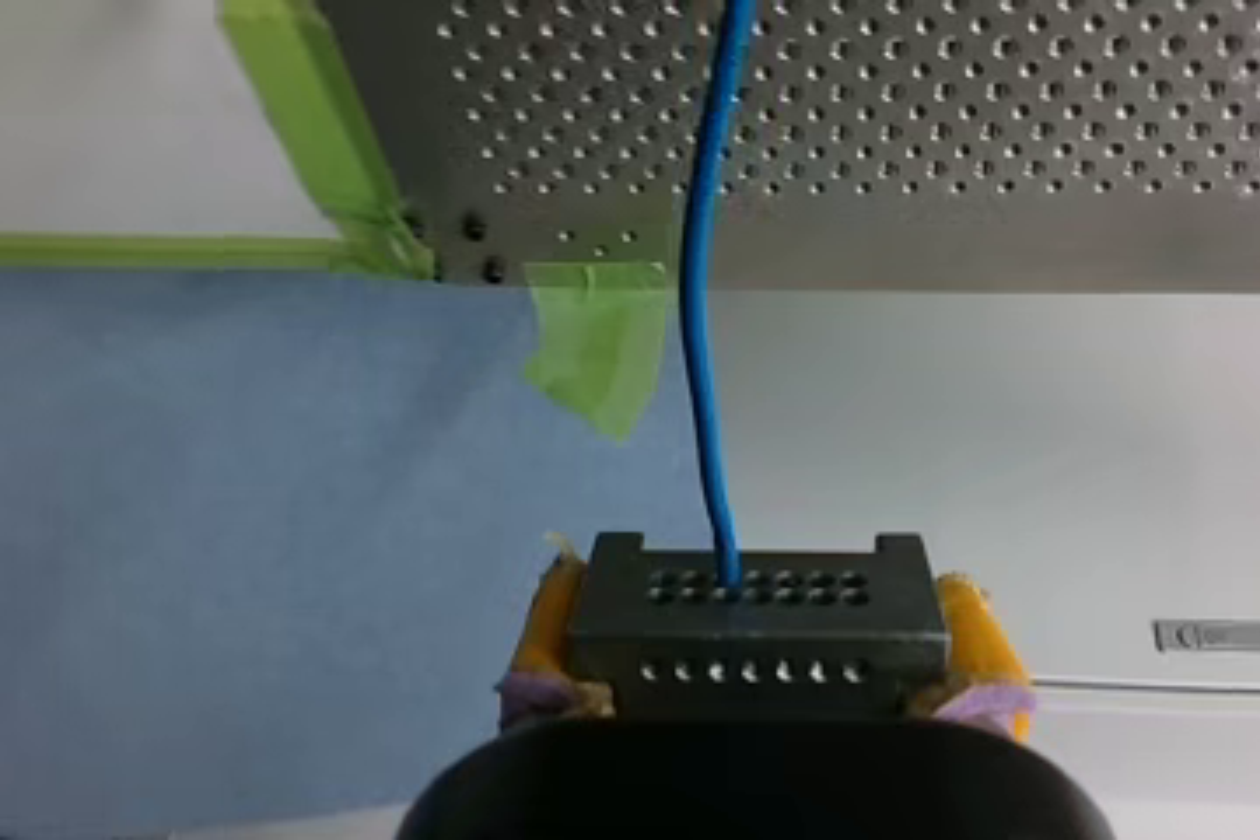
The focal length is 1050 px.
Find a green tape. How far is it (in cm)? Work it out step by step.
Location: (600, 299)
Opposite edges: (598, 264), (598, 428)
Apparent size = 428 - 264 = 164 px
Real size: about 8.3 cm
Depth = focal length * real size / apparent size = 1050 * 8.3 / 164 = 53.1 cm
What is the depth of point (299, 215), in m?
0.506
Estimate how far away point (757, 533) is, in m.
0.923
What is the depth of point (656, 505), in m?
0.756
